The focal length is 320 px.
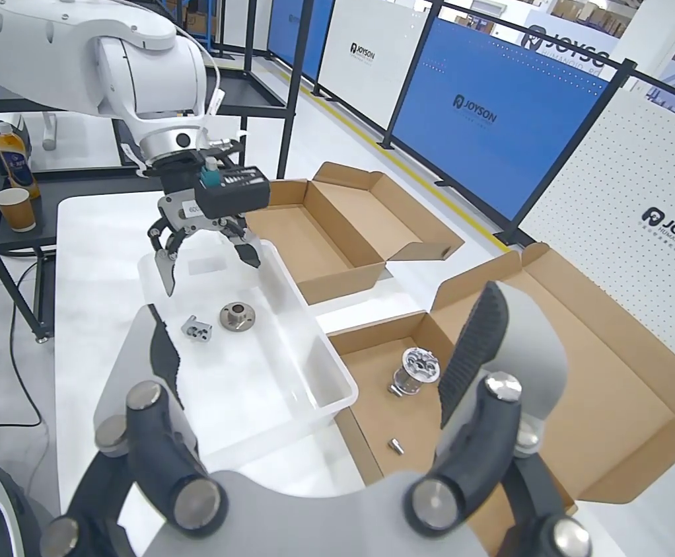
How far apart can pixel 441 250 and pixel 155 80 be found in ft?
1.883

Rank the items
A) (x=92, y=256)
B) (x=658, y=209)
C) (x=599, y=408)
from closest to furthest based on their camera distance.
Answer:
1. (x=599, y=408)
2. (x=92, y=256)
3. (x=658, y=209)

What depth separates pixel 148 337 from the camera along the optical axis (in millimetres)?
96

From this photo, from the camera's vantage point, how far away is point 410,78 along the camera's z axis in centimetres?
239.6

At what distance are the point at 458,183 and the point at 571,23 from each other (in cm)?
344.2

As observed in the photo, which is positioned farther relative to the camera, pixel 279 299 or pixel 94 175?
pixel 94 175

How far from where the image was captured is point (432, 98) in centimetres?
228.1

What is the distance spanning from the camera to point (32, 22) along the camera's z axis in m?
0.249

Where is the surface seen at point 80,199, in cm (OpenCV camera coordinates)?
(-50.8, -15.4, 59.7)

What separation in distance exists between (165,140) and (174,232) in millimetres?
102

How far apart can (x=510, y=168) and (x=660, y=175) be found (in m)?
0.740

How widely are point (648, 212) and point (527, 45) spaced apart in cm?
119.6

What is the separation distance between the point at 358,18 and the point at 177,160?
3212 millimetres

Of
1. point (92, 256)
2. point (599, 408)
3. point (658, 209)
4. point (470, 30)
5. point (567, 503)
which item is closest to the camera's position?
point (567, 503)

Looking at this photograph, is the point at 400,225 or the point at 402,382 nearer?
the point at 402,382

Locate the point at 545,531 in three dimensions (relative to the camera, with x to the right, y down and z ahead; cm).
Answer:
(4.3, 5.2, 6.3)

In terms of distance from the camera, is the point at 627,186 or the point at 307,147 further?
the point at 307,147

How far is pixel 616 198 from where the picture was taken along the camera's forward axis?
5.037 feet

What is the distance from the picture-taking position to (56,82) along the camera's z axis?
291 millimetres

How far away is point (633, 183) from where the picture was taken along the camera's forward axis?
146.4 centimetres

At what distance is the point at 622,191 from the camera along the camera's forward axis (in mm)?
1507

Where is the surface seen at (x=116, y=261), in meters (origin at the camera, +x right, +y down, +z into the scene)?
(-0.366, -0.025, 0.511)

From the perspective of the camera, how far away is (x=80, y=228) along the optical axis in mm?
541
